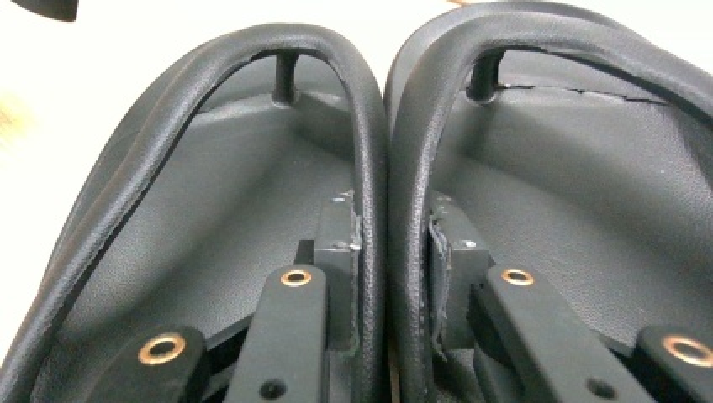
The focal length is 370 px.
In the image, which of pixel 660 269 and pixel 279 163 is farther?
pixel 279 163

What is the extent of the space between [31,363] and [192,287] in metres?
0.04

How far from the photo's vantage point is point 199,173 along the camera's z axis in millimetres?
157

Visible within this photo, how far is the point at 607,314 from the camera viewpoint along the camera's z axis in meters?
0.10

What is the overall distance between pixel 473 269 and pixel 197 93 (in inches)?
3.50

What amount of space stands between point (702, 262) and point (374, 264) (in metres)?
0.11

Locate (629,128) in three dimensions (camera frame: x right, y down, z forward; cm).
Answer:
(12.5, -3.3, 16.5)

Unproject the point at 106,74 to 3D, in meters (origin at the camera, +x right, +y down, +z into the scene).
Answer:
(-0.160, -0.082, 0.234)

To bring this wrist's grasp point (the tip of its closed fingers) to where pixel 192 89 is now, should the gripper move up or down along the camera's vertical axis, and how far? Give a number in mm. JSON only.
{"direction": "up", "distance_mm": 39}

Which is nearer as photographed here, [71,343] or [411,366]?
[411,366]

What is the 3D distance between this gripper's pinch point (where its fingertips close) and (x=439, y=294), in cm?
3.7

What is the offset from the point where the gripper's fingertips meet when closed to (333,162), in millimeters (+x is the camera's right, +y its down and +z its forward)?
(-18, -23, 46)

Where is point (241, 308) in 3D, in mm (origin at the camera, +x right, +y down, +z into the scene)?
(-37, 35, 118)

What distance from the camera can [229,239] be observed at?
0.14 metres

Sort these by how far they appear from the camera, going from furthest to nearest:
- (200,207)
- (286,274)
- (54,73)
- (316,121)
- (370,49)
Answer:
(54,73), (370,49), (316,121), (200,207), (286,274)

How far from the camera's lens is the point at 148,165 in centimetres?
9.8

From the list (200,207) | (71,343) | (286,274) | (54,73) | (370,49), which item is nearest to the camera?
(286,274)

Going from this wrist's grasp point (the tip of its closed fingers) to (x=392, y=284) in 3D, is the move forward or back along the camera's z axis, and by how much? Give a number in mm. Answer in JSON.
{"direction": "back", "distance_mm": 27}

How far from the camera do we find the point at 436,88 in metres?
0.09

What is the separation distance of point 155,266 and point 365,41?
0.547ft

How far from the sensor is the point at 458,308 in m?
0.08

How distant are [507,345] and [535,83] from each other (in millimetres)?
151

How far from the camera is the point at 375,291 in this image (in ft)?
0.28

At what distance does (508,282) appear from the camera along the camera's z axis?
0.224 ft

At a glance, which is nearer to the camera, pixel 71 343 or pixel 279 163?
pixel 71 343

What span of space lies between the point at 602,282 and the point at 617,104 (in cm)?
10.6

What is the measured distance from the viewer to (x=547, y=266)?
11.4 cm
